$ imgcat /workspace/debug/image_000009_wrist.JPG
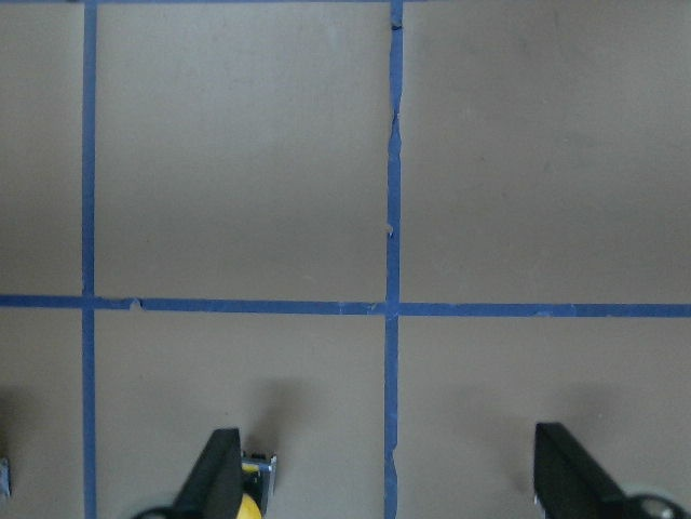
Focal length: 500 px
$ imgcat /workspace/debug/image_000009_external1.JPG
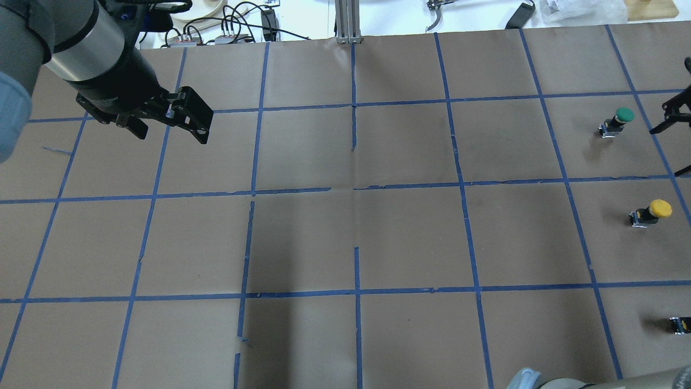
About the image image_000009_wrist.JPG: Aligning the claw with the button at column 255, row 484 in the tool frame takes 3.1 inches left and 4.8 inches down.
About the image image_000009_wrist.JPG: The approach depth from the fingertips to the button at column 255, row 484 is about 7.2 inches.
